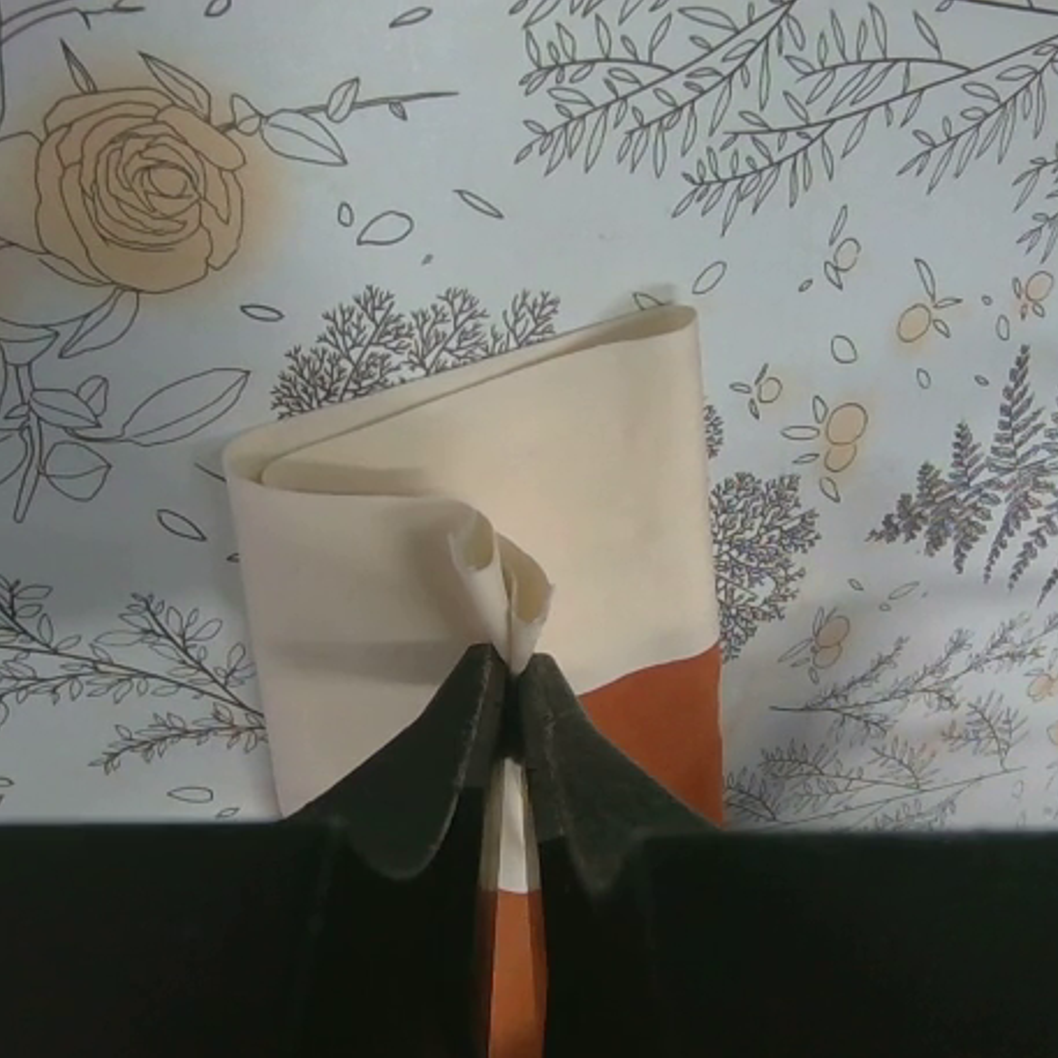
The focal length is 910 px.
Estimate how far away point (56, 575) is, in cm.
14.2
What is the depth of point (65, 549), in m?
0.141
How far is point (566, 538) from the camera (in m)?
0.172
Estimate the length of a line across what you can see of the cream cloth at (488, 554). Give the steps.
Actual span ≈ 9.1 cm
Opposite edges: (250, 627), (707, 489)
Span in the image = √((707 - 250)² + (627 - 489)²) = 477 px
